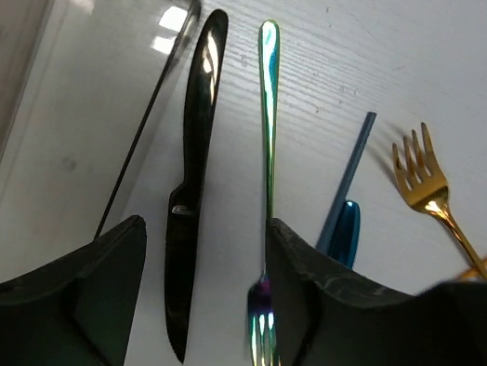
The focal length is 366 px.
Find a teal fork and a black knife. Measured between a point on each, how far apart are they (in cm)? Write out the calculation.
Teal fork: at (268, 171), depth ≈ 21.4 cm
Black knife: at (191, 190), depth ≈ 21.3 cm
Difference in the image plane ≈ 4.6 cm
Depth difference = 21.4 - 21.3 = 0.1 cm
Total distance = sqrt(difference in the image plane^2 + depth difference^2) = sqrt(4.6^2 + 0.1^2) = 4.6 cm
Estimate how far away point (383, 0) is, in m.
0.20
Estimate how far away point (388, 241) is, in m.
0.23
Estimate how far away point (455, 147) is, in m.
0.21
